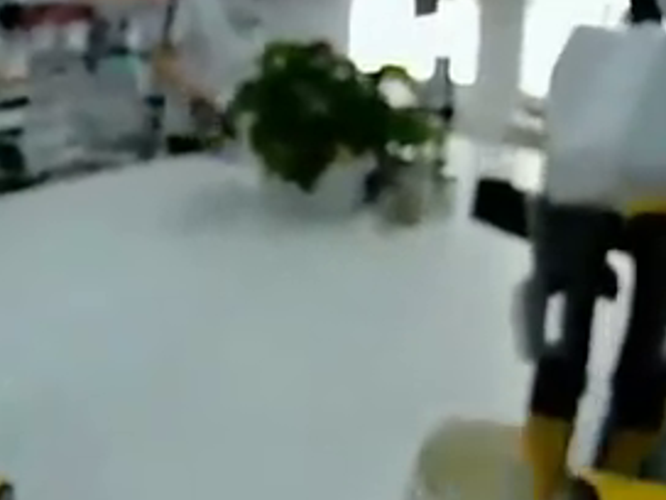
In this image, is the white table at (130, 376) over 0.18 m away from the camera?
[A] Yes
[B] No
A
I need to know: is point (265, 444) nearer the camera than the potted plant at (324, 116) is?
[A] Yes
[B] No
A
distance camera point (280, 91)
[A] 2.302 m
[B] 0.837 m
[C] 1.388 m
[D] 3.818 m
B
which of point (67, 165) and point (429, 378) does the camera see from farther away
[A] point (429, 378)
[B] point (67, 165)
B
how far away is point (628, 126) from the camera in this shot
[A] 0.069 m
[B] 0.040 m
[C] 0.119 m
C
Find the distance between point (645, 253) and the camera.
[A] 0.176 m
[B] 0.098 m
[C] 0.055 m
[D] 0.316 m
A
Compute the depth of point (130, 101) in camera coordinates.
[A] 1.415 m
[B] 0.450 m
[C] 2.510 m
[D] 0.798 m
C
